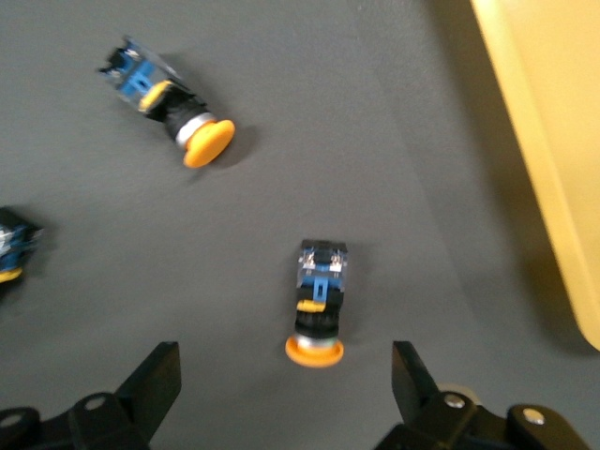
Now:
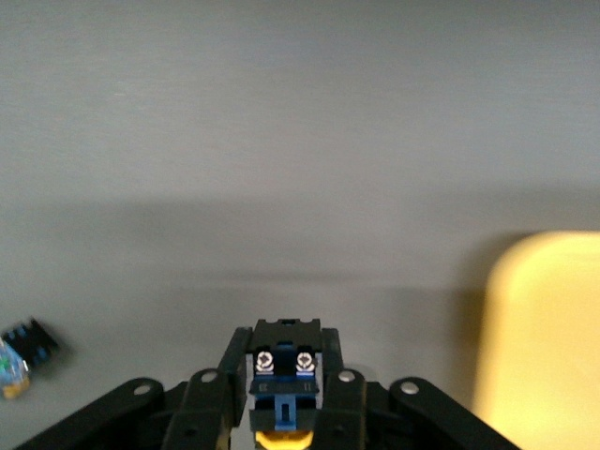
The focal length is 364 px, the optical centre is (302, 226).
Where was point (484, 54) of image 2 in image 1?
out of view
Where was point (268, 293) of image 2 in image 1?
[224, 59]
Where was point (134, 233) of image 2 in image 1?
[70, 57]
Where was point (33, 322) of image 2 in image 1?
[3, 208]
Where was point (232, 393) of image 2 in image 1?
on the gripper
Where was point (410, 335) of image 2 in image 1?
[383, 39]
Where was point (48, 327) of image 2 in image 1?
[19, 211]
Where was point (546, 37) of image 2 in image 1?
out of view
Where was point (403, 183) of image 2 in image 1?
out of view
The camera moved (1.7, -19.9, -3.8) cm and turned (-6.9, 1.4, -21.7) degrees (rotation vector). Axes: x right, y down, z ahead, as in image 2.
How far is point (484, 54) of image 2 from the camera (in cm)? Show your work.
Match in image 1: out of view, so can't triangulate
Depth by eye ≈ 21.4 cm
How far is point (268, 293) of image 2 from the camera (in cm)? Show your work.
Match in image 1: (224, 59)
Lens distortion: small
With the camera's turn undone = (224, 59) rotated by (6.9, -1.4, 21.7) degrees = (290, -18)
Shift in y = -18 - 293 = -311 px
Pixels from centre = -18 - 226 = -244 px
Depth = (focal length × move down - pixels from centre × move ahead) / shift = (364 × (-19.9) - (-244) × (-3.8)) / (-311) = (-7243.6 - 927.2) / (-311) = -8170.8 / (-311) = 26.3 cm
